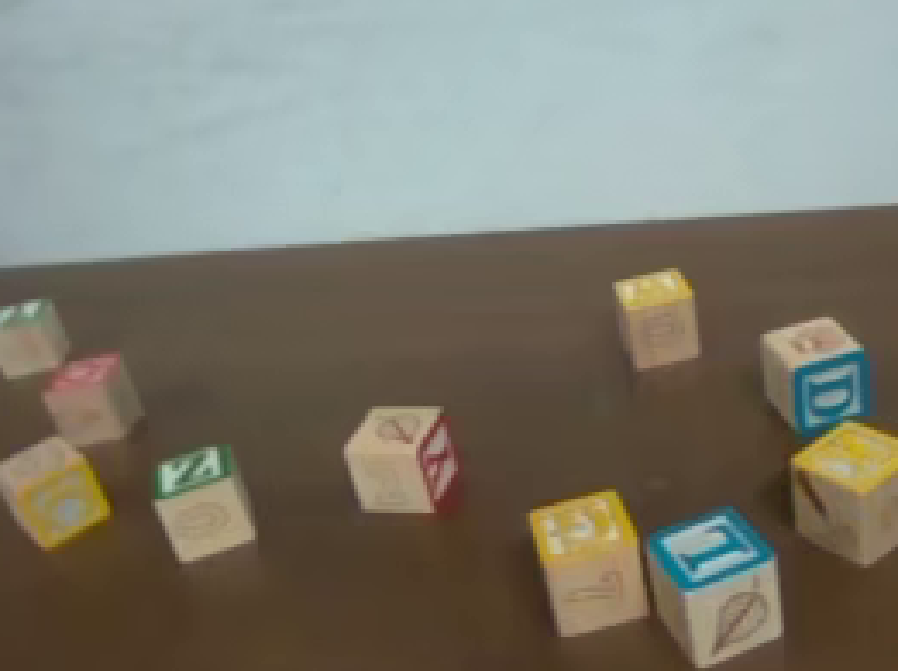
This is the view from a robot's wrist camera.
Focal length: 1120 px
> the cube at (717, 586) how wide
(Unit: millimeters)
About 37 mm, judging by the image.
